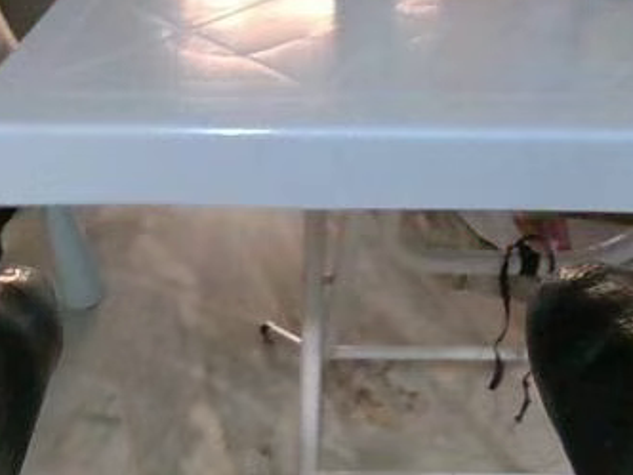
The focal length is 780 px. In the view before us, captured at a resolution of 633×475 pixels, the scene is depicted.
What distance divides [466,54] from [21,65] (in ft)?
0.774

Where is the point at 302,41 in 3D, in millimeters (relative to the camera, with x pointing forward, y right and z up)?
(442, -9, 110)

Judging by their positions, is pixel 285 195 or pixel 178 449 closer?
pixel 285 195

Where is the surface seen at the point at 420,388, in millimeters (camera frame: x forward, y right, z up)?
(1230, 160, -236)

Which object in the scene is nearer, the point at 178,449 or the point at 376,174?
the point at 376,174

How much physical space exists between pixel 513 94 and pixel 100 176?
0.199 meters

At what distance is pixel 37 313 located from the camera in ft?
0.298

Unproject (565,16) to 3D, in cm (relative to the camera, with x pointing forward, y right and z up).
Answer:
(48.0, 14.6, 13.1)

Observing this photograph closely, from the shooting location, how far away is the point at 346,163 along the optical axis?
0.351 m

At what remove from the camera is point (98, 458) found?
3.563ft

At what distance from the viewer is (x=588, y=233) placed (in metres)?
0.988

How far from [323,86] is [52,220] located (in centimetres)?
100.3

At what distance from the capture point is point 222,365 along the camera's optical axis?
1.255m

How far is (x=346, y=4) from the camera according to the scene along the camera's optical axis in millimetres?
495

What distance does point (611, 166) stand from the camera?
0.358 m

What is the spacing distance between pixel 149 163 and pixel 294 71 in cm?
9.8

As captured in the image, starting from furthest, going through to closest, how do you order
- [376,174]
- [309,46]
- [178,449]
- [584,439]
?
[178,449]
[309,46]
[376,174]
[584,439]

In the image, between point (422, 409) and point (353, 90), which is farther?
point (422, 409)

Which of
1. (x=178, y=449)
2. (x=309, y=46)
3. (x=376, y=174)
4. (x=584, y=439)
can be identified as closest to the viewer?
(x=584, y=439)

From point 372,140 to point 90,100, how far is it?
0.444 feet

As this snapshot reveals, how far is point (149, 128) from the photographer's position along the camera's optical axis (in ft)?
1.129

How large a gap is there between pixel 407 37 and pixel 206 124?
0.157 metres

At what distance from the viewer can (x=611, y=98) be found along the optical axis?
381 millimetres
